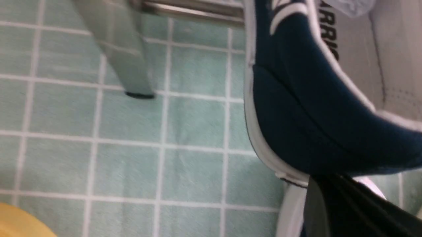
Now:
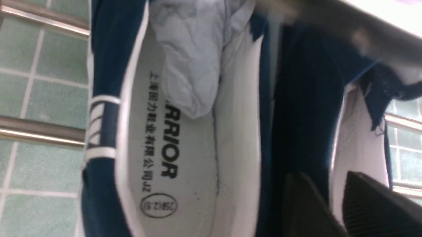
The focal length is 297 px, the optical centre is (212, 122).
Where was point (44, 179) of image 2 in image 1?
[194, 84]
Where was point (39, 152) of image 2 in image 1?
[188, 61]
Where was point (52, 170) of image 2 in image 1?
[200, 76]
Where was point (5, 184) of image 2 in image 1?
[166, 87]
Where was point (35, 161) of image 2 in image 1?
[186, 69]
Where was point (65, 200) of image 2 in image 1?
[213, 102]
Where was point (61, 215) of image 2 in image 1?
[211, 114]
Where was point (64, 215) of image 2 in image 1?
[213, 114]
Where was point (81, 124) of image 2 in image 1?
[218, 37]
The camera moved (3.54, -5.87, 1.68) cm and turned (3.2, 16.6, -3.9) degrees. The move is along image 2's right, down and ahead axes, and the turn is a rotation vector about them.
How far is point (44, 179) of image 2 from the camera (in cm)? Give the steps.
In image 1: (194, 84)
Lens distortion: small
Corrected for the turn = (194, 84) rotated by (-3.2, -16.6, 3.9) degrees = (106, 95)
Disparity in y = 95 − 179 = -84 px
Pixels from centre = 95 − 122 = -27 px
Depth = (focal length × move down − pixels from centre × move ahead) / disparity = (297 × (-5.87) − (-27) × 1.68) / (-84) = (-1743.39 − (-45.36)) / (-84) = -1698.03 / (-84) = 20.2 cm
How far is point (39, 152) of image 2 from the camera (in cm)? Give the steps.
In image 1: (188, 61)
Lens distortion: small
Corrected for the turn = (188, 61) rotated by (-3.2, -16.6, 3.9) degrees = (102, 70)
Disparity in y = 70 − 152 = -82 px
Pixels from centre = 70 − 122 = -52 px
Depth = (focal length × move down − pixels from centre × move ahead) / disparity = (297 × (-5.87) − (-52) × 1.68) / (-82) = (-1743.39 − (-87.36)) / (-82) = -1656.03 / (-82) = 20.2 cm
